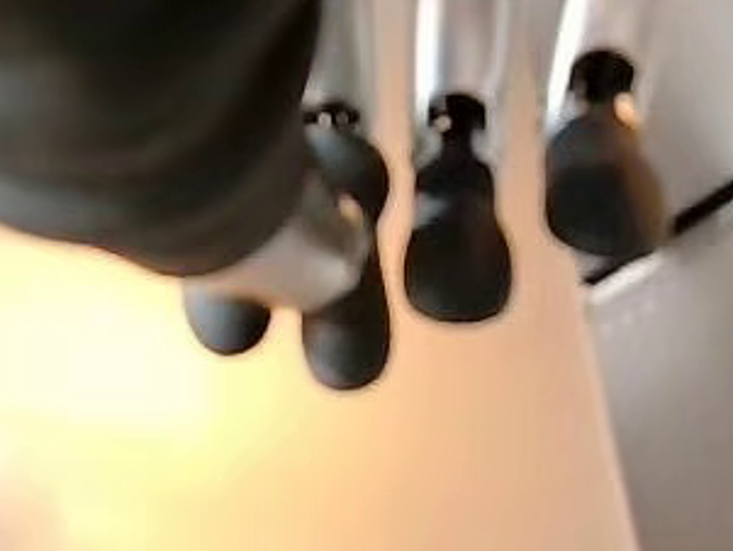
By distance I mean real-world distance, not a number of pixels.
- Distance from the spot at pixel (45, 522) to the spot at pixel (368, 49)?
- 15 centimeters
- Is it the spot at pixel (45, 522) or the spot at pixel (485, 71) that's closer to the camera?
- the spot at pixel (485, 71)
- Camera-to-spot at pixel (174, 81) range?
- 5 centimeters
- which of the spot at pixel (79, 25) and the spot at pixel (368, 49) does the camera see from farther away
- the spot at pixel (368, 49)
- Need depth of the spot at pixel (600, 71) from the camera.
- 14 centimeters
